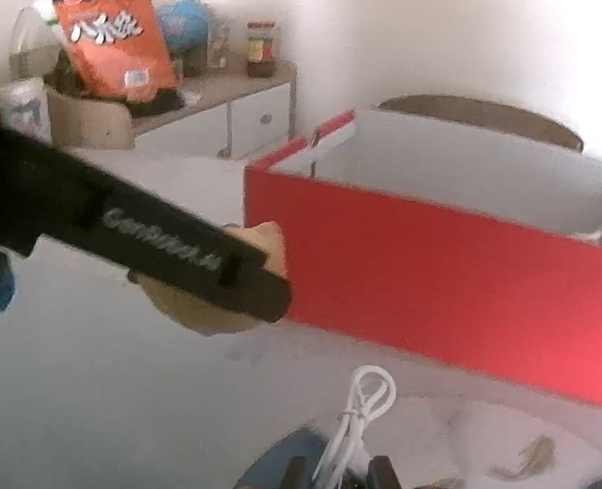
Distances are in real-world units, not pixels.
### How far does pixel (485, 290) sit from pixel (462, 78)? No need to be exact.
945 mm.

### How far does pixel (222, 464) sit from pixel (371, 241)? No need to be exact.
150 mm.

### How far does pixel (68, 263) sit from pixel (135, 199)? No need to be exact.
371 mm.

### What's the depth of pixel (389, 254) in this frame? No need to be exact.
301 mm.

### From the camera, how far is pixel (462, 78)? No need to be exact.
1099 mm.

### What's the camera depth reading for pixel (222, 464)? No need to be exact.
244 mm.

### How far is pixel (68, 263) from me, looking through this camera? No need to be exact.
437 mm.

### I need to know which is nearer the camera, pixel (371, 241) or pixel (135, 199).
Pixel (135, 199).

